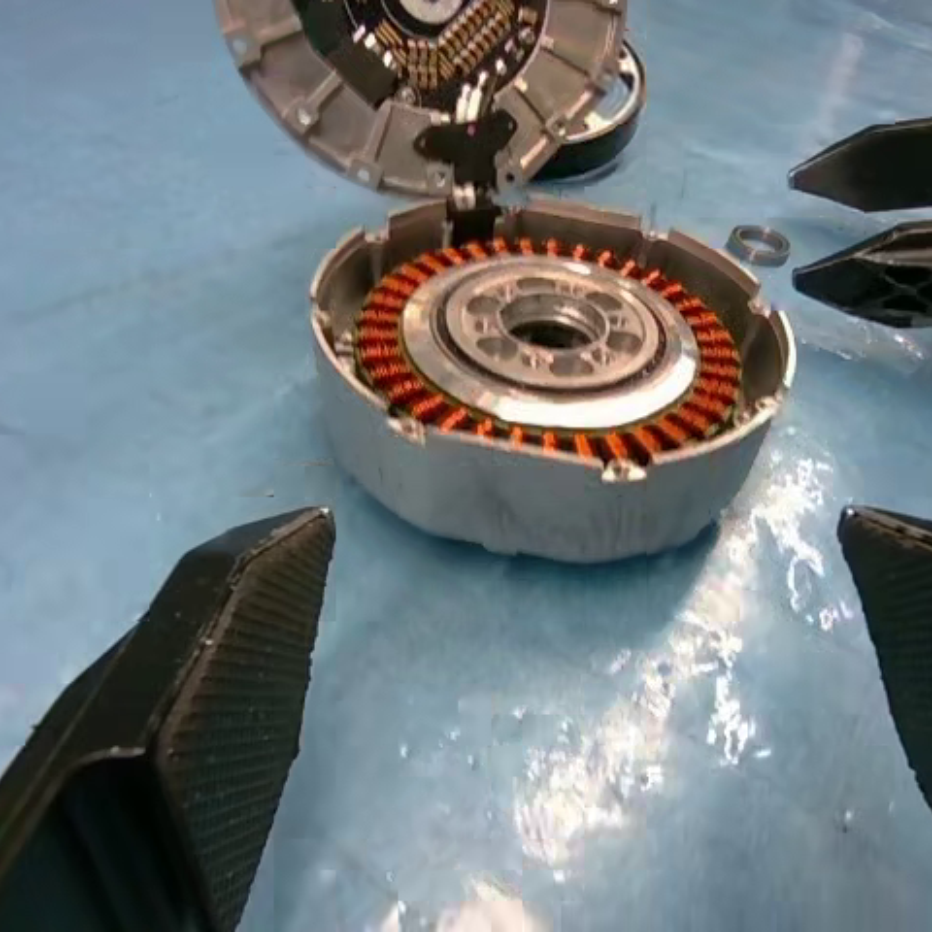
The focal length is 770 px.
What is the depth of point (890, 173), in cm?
25.0
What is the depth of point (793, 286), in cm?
23.5
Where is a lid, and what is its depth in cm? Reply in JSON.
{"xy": [356, 76], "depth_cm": 16.5}
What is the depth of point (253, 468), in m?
0.154
